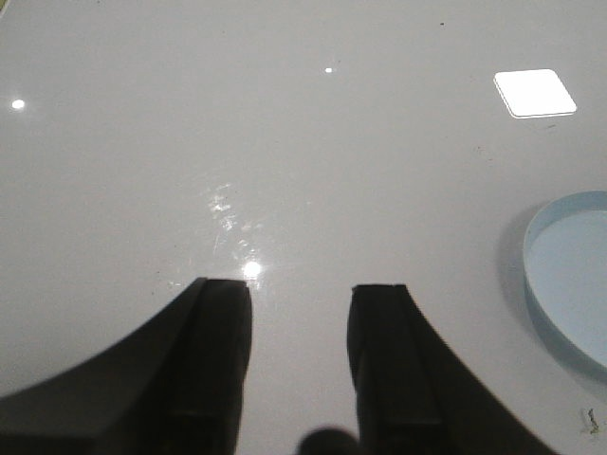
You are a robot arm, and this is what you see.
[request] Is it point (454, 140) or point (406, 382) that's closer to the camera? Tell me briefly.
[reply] It's point (406, 382).
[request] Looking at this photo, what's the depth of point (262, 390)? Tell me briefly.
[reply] Its depth is about 35.7 centimeters.
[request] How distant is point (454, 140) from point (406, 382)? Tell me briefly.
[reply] roughly 46.8 centimeters
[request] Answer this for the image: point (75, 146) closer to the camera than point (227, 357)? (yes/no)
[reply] No.
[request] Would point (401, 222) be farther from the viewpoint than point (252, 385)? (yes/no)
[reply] Yes.
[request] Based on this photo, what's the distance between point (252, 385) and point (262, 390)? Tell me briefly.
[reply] About 0.8 centimeters.
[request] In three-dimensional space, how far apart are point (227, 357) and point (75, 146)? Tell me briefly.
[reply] Around 50.0 centimeters.
